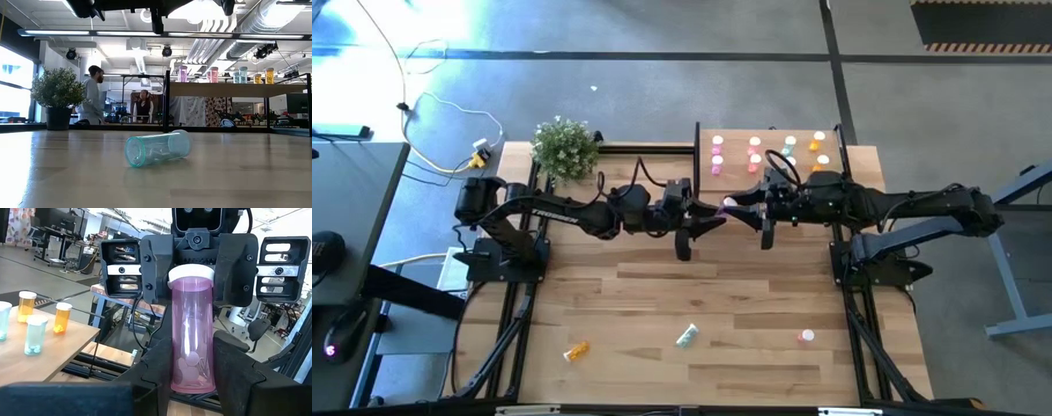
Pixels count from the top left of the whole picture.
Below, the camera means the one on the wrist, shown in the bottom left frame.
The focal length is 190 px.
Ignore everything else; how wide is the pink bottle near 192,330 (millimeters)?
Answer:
22 mm
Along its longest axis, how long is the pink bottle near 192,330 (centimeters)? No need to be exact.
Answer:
Estimated 7 cm.
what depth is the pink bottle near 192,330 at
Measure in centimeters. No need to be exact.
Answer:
10 cm from the camera.
